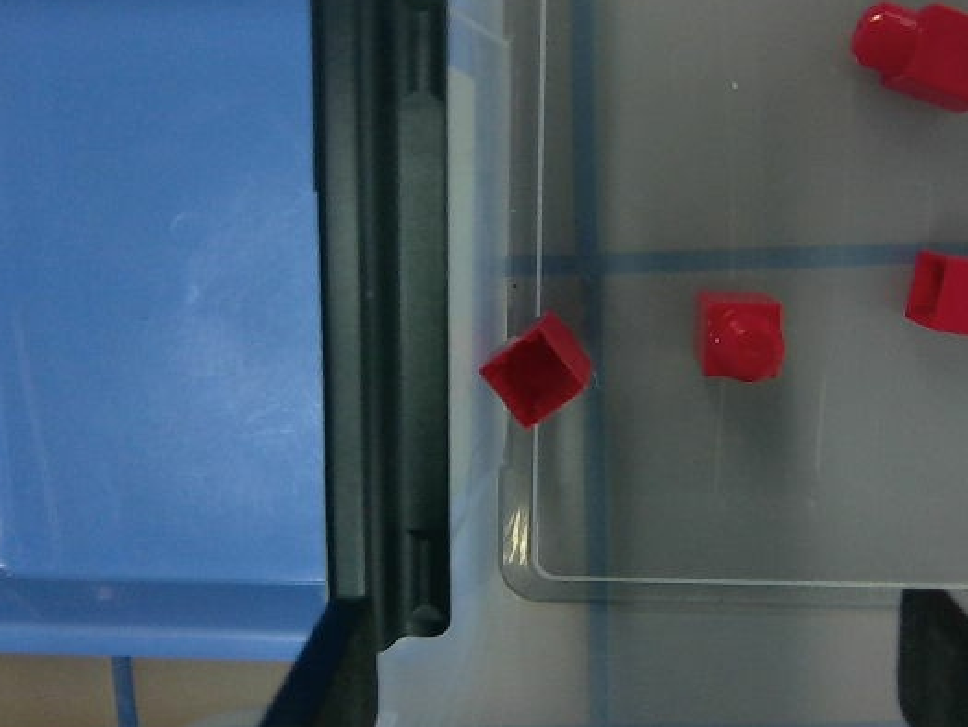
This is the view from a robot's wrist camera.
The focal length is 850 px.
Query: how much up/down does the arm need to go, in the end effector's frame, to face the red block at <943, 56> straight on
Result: In the gripper's frame, the red block at <943, 56> sits relative to its pointing line, up or down, at 0.134 m up.
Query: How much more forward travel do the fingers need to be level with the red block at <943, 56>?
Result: The axial distance from the jaws to the red block at <943, 56> is 0.195 m.
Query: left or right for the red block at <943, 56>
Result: From the hand's current position, the red block at <943, 56> is to the right.
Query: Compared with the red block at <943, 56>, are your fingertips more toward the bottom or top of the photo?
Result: The fingertips are closer to the bottom edge than the red block at <943, 56>.
